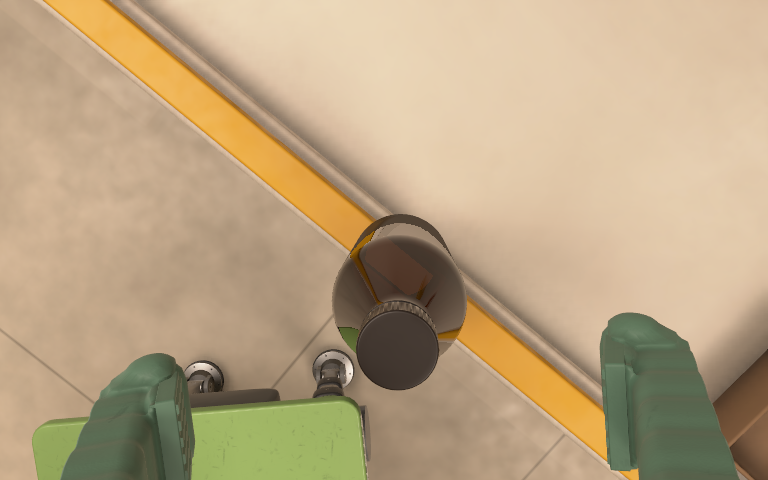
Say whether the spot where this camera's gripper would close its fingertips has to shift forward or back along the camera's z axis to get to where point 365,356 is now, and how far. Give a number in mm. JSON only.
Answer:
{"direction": "forward", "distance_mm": 34}

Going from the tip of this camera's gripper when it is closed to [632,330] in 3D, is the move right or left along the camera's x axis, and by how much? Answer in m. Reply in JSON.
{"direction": "right", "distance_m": 0.075}

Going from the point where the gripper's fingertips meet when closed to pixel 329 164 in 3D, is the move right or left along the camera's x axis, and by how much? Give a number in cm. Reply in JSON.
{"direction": "left", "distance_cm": 4.8}

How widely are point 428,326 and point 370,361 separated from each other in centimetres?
2.8

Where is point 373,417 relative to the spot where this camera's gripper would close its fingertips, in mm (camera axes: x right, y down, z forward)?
(-28, 368, 1299)

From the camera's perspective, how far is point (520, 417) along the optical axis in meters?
1.51

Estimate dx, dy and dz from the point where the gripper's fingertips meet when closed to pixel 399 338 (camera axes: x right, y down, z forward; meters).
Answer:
(0.003, -0.013, 0.032)

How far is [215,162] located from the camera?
1.47 metres

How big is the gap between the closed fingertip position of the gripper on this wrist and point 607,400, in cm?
7.5

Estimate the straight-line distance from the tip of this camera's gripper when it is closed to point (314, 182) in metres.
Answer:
0.29

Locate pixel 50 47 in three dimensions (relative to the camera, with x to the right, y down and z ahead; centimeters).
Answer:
(-74.8, -43.2, 144.7)

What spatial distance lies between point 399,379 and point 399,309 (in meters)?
0.03

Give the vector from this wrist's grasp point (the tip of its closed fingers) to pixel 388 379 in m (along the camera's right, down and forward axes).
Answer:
(-0.002, 0.004, 0.035)

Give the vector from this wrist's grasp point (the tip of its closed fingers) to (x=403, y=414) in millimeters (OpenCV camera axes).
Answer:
(43, 360, 1295)

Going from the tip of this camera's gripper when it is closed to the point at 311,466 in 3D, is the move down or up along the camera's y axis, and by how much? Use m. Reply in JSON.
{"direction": "down", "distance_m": 0.299}

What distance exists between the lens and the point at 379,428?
1529 millimetres

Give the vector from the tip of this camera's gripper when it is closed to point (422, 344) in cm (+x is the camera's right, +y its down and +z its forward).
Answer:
(1.2, -1.0, 3.2)

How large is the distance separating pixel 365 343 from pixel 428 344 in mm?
25

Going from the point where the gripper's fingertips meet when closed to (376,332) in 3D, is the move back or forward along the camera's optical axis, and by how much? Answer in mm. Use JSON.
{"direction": "forward", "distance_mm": 32}

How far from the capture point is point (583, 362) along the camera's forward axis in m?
0.56
